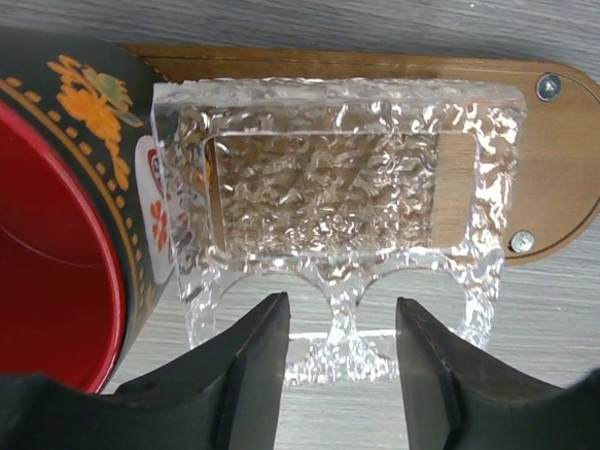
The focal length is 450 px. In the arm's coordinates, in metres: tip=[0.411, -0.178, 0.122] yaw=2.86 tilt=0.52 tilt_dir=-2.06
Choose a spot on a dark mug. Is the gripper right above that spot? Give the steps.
Dark mug: pixel (43, 262)
Spot straight below the gripper: (338, 303)
Gap right in the image ≈ -0.123 m
Gap up in the image ≈ -0.004 m
Image right, in the arm's axes = (cos(yaw), sin(yaw)) = (cos(2.86), sin(2.86)) = (-0.961, 0.278)
Image up, in the arm's axes = (-sin(yaw), cos(yaw)) = (-0.278, -0.961)
Move = gap right · image right + gap up · image up = -0.123 · (-0.961, 0.278) + (-0.004) · (-0.278, -0.961) = (0.119, -0.030) m
Goal = tip + move = (0.411, -0.178) + (0.119, -0.030) = (0.530, -0.208) m
Length of the move = √(0.119² + (-0.030)²) = 0.123 m
Lined up (within 0.02 m)? 0.123 ≥ 0.02, so no
